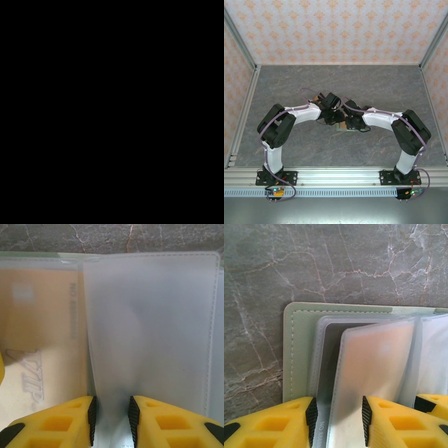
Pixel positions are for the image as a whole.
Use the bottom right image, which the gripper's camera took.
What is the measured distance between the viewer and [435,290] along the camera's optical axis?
0.122 m

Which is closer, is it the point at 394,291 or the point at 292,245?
the point at 292,245

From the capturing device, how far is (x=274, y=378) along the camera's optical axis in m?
0.085

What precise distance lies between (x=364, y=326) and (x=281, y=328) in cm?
4.2

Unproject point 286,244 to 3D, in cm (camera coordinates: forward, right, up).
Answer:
(7.1, -1.9, 3.6)

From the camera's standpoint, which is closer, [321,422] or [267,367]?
[267,367]

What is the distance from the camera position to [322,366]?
0.308 feet

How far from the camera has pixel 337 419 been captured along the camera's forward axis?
0.102m

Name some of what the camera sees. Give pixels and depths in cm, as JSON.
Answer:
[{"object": "marbled tabletop", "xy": [245, 280], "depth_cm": 6.8}, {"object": "card holder", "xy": [298, 345], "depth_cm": 8.6}]

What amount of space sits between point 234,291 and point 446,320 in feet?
0.447

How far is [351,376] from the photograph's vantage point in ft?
0.323

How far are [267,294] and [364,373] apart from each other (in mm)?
64

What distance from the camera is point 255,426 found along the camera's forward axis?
6.3 cm

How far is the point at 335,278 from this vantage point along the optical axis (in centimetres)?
8.5

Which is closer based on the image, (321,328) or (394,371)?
(321,328)

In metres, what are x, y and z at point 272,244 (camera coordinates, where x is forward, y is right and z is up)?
(0.069, -0.024, 0.034)

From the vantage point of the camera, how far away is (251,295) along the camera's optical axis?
0.070 m
